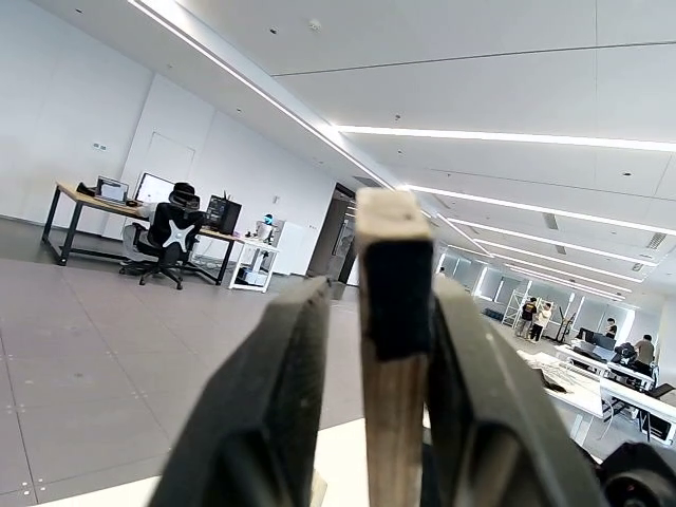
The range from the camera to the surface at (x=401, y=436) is 3 inches.
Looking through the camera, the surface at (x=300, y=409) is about 3 inches away.
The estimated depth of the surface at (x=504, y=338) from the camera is 3 inches.
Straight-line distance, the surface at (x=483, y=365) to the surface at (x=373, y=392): 1 inch.
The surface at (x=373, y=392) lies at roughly 3 inches from the camera.
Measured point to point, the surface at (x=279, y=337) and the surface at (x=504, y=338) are 2 inches apart.
